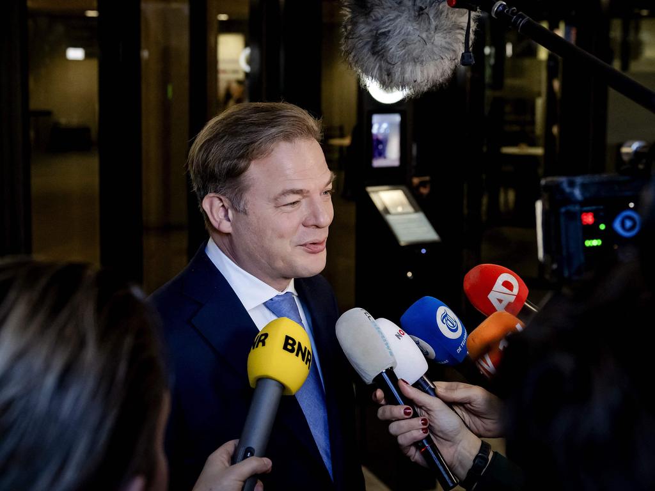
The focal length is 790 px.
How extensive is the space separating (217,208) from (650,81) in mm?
5639

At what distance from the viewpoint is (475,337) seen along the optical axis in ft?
5.12

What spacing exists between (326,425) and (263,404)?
1.65ft

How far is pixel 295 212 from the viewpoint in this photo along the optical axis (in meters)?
1.71

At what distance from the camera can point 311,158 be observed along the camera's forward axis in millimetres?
1726

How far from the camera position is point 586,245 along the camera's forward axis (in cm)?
177

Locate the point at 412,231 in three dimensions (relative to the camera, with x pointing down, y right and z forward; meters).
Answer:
(-0.07, 0.46, 4.24)

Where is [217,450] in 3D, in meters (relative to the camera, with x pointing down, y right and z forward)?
(0.34, -0.18, 1.30)

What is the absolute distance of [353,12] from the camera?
1.54 m

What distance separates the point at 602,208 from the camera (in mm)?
1878

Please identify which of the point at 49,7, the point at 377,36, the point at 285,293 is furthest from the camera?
the point at 49,7

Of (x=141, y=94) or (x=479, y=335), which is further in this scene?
(x=141, y=94)

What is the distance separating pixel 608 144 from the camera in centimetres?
628

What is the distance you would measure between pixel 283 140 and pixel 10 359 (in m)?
1.07

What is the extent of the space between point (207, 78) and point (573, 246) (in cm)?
386

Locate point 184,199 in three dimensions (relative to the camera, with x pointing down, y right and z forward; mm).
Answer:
(-297, -917, 5090)

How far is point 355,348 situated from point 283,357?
23 centimetres

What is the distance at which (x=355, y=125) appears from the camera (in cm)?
552

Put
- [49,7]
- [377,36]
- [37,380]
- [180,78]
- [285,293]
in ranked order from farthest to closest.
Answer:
[180,78], [49,7], [285,293], [377,36], [37,380]

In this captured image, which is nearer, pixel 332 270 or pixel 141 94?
pixel 141 94

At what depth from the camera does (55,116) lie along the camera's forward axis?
436 cm

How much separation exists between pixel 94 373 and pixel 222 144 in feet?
3.40

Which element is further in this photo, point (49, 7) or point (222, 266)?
point (49, 7)
